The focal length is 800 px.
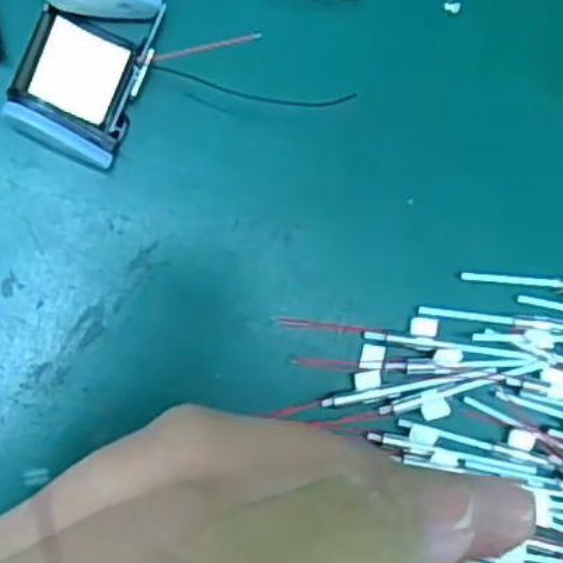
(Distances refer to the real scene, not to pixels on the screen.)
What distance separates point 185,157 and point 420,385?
10.9 centimetres

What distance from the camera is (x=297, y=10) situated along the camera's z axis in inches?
10.81

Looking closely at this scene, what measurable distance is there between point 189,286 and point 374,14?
0.352ft

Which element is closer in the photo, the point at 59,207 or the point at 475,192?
the point at 59,207

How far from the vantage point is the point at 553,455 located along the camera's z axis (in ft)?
0.919

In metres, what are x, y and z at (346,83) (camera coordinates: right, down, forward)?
(0.020, -0.064, 0.278)

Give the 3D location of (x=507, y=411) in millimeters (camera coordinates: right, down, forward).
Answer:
(77, 45, 282)

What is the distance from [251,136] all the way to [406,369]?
9.3 centimetres

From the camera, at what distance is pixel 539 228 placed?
0.287m

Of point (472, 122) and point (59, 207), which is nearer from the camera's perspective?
point (59, 207)

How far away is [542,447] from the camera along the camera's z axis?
281 millimetres

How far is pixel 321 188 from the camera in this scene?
10.83 inches

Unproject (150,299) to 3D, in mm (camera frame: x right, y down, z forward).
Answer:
(-44, 6, 263)

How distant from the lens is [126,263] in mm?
260

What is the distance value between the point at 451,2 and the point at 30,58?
13.9cm

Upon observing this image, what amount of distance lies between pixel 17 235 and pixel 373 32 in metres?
0.135

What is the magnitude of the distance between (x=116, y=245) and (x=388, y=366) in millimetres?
100

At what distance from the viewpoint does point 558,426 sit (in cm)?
28.4

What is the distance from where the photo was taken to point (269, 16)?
27.3cm

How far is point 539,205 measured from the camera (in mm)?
287
